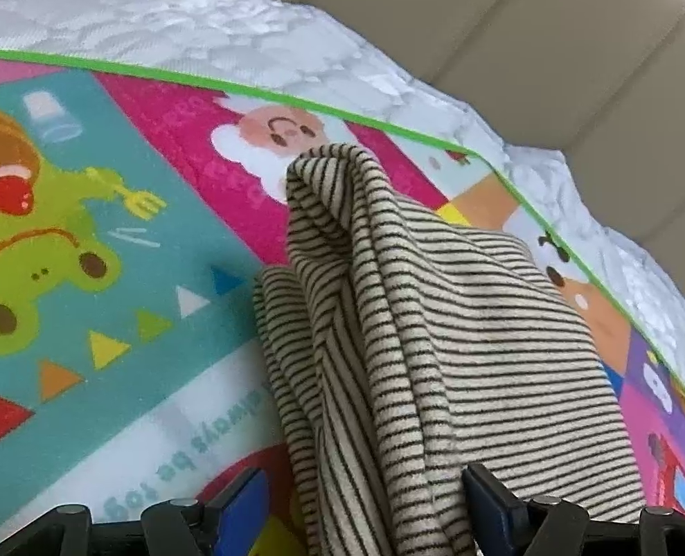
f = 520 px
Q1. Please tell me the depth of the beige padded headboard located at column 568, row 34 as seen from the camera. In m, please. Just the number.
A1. 0.512

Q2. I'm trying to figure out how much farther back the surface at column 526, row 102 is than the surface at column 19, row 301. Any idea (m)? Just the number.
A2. 0.410

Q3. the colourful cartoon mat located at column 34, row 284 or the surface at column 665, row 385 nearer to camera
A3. colourful cartoon mat located at column 34, row 284

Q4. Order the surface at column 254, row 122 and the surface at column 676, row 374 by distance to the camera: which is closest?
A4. surface at column 254, row 122

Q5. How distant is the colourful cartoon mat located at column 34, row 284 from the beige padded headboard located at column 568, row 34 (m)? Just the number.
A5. 0.582

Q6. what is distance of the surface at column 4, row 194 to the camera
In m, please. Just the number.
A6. 0.182

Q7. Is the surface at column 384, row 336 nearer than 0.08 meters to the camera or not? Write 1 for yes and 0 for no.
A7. 0

